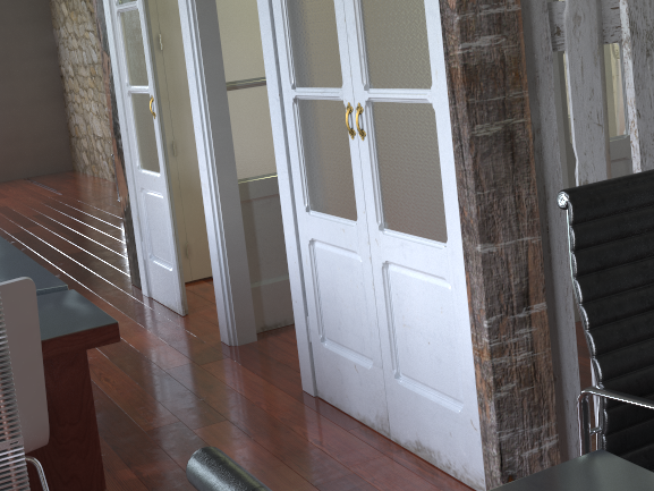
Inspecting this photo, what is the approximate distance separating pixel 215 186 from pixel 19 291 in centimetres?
222

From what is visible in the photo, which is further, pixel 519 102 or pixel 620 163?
pixel 620 163

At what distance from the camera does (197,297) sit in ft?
18.0

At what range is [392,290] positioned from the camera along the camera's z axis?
3269 mm

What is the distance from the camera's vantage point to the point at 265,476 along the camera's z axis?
3.29 meters

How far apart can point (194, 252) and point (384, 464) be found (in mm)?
2740

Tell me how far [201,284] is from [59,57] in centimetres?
643

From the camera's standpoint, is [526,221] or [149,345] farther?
[149,345]

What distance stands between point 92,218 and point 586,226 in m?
6.68

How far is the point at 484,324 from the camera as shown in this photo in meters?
2.36

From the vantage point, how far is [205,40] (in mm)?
4310

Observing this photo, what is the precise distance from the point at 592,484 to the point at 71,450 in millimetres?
2143

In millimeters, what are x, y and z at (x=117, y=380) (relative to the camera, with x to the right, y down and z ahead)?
(-895, 573, 4312)

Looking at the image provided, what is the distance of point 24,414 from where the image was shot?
2390 millimetres

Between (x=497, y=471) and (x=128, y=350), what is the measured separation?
2604mm

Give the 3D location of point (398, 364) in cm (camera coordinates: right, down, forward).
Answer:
(23, 38, 335)

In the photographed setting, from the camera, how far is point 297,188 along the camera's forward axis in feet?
12.1

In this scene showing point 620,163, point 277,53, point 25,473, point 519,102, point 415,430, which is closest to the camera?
point 25,473

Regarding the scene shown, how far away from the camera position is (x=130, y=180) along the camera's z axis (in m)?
5.47

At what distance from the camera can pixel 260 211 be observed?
4.69m

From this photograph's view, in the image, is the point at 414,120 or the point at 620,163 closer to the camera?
the point at 414,120

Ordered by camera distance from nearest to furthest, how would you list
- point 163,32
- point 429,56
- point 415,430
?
point 429,56 < point 415,430 < point 163,32

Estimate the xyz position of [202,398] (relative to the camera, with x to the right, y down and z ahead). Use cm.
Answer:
(-49, 60, 401)
